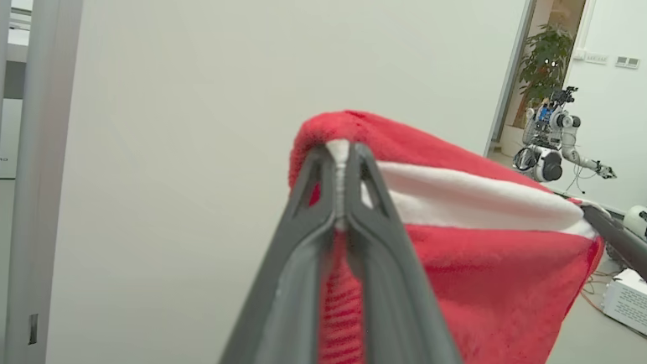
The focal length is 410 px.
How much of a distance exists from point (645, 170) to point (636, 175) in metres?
0.08

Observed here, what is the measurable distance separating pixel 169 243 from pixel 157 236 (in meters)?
0.02

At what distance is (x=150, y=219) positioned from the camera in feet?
1.56

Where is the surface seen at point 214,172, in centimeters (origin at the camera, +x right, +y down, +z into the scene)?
(-13.6, -1.3, 50.9)

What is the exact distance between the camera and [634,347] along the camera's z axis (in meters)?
1.65

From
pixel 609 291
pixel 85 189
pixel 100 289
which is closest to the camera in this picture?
pixel 85 189

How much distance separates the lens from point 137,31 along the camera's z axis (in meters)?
0.39

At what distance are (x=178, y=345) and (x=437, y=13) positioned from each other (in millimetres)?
683

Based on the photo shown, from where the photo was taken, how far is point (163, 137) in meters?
0.45

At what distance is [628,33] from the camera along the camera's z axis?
11.394 ft

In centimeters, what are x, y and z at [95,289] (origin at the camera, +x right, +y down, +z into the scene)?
(-25.2, 11.9, 46.2)

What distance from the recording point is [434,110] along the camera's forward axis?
0.82 metres

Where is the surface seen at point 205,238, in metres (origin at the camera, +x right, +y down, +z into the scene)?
(-0.153, 0.072, 0.541)

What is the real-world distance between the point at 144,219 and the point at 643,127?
423.3 centimetres

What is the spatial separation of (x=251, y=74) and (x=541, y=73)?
4256mm

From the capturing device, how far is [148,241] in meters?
0.48

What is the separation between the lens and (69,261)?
430 mm

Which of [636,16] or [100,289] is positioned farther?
[636,16]

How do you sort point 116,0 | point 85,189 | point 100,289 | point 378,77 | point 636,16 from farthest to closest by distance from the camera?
point 636,16 > point 378,77 > point 100,289 > point 85,189 > point 116,0

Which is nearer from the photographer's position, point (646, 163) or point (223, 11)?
point (223, 11)

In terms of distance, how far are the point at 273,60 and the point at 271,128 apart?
0.09 m

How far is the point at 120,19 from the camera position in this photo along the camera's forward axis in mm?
374

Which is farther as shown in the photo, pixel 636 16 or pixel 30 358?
pixel 636 16
